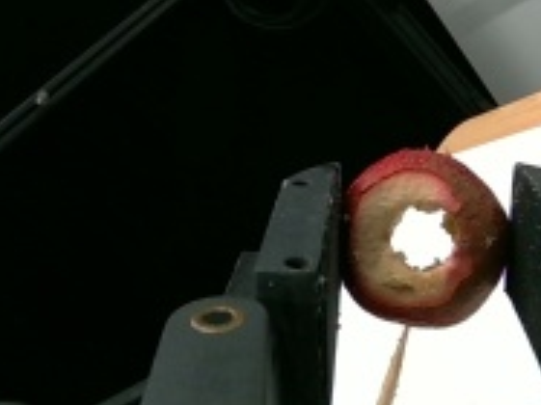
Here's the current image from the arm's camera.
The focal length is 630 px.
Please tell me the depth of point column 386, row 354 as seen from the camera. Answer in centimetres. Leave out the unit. 39.4
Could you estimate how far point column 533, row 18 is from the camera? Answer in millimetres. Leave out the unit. 1498
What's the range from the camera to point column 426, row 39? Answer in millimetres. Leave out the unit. 1364
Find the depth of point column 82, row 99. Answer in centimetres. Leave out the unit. 123.7
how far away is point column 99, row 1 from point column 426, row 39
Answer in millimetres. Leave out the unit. 680
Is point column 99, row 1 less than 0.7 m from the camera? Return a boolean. false
